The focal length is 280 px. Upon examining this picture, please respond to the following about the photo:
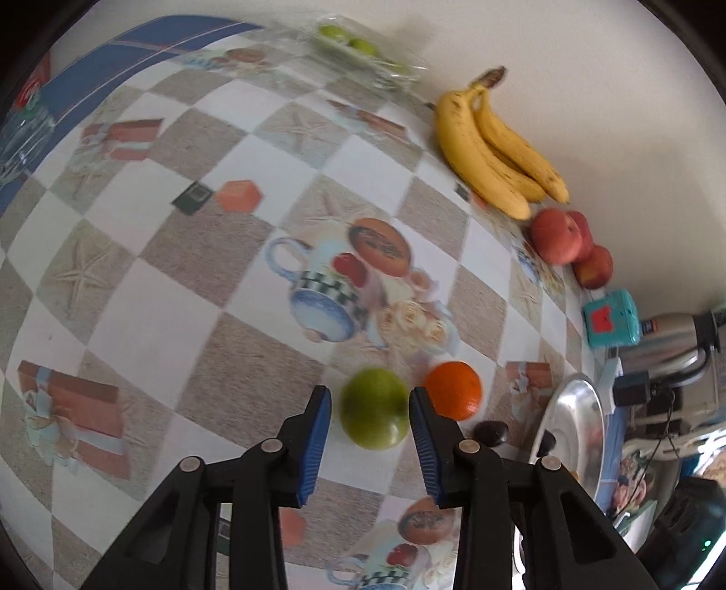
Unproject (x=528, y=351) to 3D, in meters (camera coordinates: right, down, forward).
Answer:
(0.161, 0.031, 0.245)

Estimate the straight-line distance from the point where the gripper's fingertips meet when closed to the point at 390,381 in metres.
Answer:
0.01

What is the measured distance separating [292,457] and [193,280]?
11.5cm

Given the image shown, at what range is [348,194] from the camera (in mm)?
191

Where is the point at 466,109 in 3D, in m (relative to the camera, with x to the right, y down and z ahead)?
(0.108, -0.231, 0.228)

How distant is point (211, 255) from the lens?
0.14 meters

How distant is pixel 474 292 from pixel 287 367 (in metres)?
0.16

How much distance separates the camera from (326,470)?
5.53 inches

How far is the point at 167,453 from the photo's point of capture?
0.10 m

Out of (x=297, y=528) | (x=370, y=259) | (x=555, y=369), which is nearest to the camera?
(x=297, y=528)

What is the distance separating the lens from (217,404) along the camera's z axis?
0.12 metres

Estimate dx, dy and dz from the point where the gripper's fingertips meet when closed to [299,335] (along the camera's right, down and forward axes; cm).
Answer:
(-3.8, -2.6, 2.4)

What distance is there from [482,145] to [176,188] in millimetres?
309

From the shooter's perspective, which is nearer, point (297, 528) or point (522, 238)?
point (297, 528)

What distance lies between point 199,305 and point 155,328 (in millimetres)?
29

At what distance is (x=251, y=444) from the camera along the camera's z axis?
0.416 ft

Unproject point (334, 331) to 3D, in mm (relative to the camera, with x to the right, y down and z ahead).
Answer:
(-20, 7, 164)

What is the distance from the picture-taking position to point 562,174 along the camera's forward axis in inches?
12.35

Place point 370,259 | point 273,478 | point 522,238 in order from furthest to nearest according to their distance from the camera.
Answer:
point 522,238 → point 370,259 → point 273,478

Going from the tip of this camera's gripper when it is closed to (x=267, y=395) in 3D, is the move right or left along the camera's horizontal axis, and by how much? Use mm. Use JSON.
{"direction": "left", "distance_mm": 53}

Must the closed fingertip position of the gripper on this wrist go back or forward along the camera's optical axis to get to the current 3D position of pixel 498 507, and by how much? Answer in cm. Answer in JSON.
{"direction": "back", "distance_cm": 8.0}

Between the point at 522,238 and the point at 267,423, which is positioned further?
the point at 522,238

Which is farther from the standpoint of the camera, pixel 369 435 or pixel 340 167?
pixel 340 167

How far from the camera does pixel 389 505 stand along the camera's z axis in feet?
0.49

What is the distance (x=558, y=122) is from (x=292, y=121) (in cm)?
35.6

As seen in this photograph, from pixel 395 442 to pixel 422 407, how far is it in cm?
4.3

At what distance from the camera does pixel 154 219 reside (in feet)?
0.41
